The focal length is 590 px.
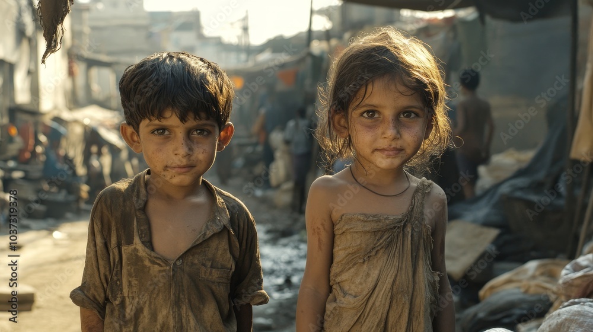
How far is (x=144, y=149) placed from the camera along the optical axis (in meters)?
1.85

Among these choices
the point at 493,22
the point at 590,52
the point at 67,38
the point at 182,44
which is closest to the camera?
the point at 590,52

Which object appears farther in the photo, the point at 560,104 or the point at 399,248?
the point at 560,104

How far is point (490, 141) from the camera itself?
6758 millimetres

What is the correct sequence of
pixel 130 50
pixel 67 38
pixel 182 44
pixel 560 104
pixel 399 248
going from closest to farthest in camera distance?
pixel 399 248
pixel 560 104
pixel 67 38
pixel 130 50
pixel 182 44

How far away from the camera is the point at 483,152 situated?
263 inches

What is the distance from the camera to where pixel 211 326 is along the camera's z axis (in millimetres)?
1825

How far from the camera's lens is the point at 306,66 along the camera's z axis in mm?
12766

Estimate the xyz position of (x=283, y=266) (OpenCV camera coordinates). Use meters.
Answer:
(-0.15, 1.16, 6.80)

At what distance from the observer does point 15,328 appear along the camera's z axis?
442 centimetres

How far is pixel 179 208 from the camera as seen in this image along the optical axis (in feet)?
6.33

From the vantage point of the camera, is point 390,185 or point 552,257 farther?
point 552,257

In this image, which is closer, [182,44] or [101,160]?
[101,160]

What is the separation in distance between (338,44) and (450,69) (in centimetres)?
419

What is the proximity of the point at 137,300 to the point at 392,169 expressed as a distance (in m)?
0.93

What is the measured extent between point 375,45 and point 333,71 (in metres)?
0.19

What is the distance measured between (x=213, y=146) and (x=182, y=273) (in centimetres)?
40

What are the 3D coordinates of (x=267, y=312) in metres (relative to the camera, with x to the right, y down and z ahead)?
(-0.25, 1.25, 5.03)

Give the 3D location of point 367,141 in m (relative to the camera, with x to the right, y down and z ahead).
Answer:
(0.23, -0.08, 1.91)

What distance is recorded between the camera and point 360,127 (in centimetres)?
193

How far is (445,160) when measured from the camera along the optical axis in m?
6.49

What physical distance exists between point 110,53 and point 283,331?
1358 inches

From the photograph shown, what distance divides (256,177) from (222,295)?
13792 millimetres
